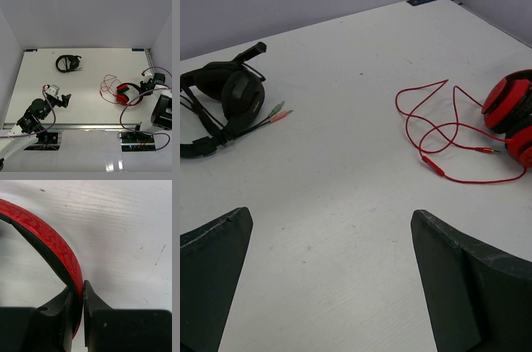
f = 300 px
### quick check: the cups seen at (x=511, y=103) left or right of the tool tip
Confirmed: right.

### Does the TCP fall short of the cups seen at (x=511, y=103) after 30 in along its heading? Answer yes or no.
no

